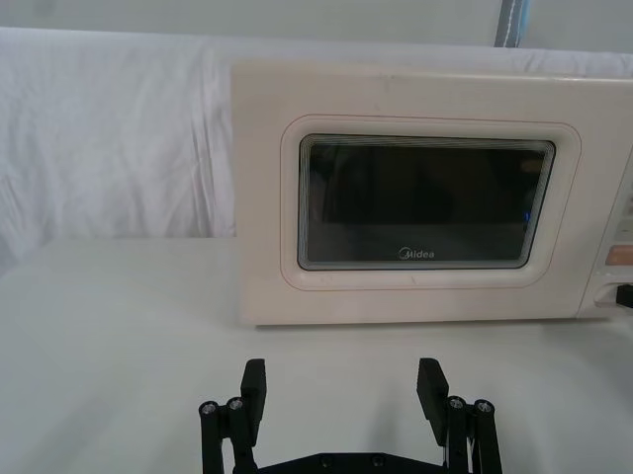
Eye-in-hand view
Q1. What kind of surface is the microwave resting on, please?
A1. A plain white surface.

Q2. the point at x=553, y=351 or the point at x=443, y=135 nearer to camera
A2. I'd say the point at x=443, y=135.

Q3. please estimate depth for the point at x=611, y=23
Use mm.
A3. Roughly 866 millimetres.

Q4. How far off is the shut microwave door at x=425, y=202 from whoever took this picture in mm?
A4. That's 353 millimetres.

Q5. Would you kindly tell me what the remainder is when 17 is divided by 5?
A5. The remainder is 2 when 17 is divided by 5.

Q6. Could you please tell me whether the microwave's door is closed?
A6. Yes, it is.

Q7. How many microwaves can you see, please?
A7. Just one.

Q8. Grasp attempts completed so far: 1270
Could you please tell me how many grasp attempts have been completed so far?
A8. 1270 grasp attempts.

